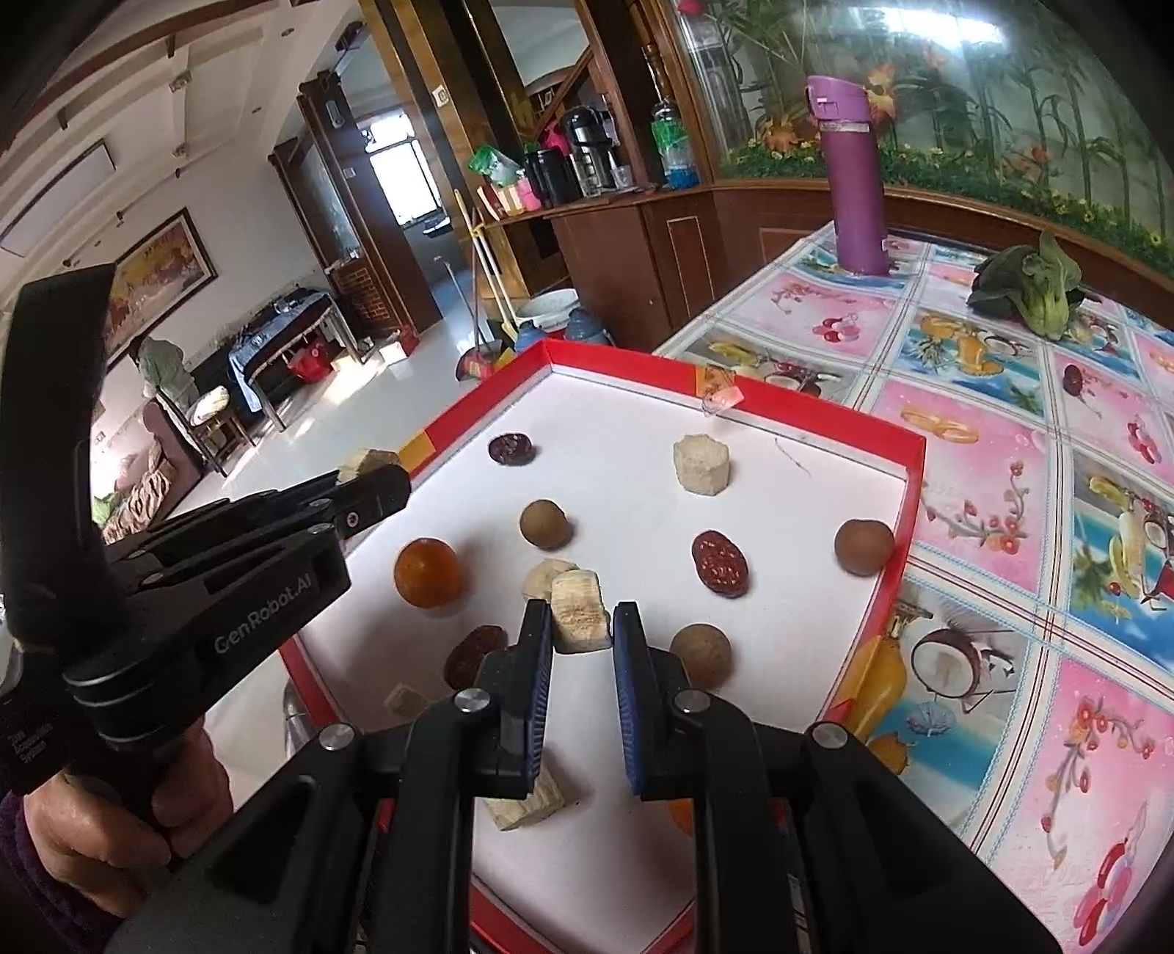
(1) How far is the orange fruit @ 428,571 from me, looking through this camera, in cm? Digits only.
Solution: 19
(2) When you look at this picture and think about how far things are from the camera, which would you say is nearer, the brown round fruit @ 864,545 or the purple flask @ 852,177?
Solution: brown round fruit
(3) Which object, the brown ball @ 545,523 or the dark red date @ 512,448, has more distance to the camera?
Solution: dark red date
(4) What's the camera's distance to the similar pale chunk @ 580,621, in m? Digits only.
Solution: 0.11
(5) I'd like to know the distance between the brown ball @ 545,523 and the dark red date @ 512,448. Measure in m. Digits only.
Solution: 0.07
